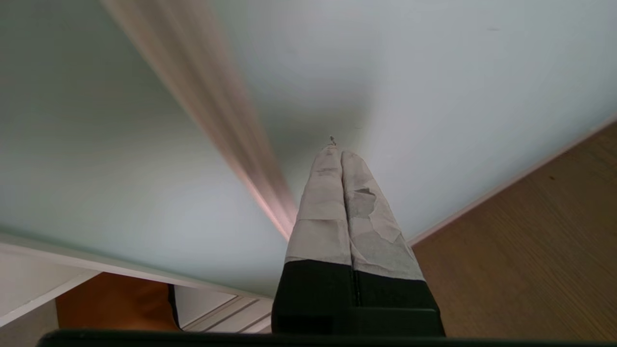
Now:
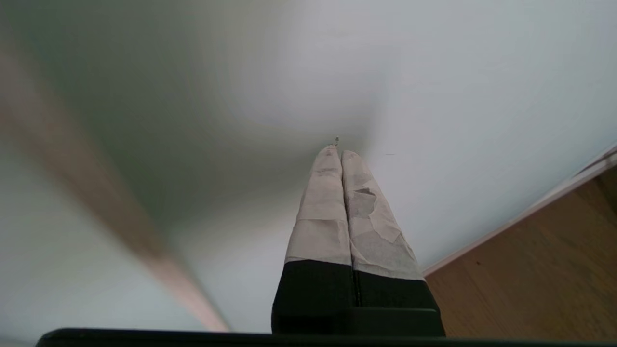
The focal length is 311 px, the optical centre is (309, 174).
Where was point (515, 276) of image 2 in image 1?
[596, 187]
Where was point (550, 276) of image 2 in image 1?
out of view
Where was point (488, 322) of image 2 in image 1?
[563, 236]
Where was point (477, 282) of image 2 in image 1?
[550, 197]
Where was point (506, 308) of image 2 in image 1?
[585, 221]
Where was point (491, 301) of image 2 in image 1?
[567, 215]
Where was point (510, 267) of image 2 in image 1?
[590, 178]
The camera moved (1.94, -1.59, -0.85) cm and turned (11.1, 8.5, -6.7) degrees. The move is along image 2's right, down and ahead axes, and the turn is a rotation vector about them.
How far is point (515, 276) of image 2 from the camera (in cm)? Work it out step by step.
Same point in image 1: (596, 187)
Lens distortion: small
Corrected for the turn = (596, 187) rotated by (-11.1, -8.5, 6.7) degrees = (522, 272)
Shift in x = 522 - 515 = 7 px, too small to triangulate
Depth by eye: about 98.1 cm
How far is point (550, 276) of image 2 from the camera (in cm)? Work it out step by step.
Same point in image 1: out of view, so can't triangulate
Depth by eye: about 96.9 cm
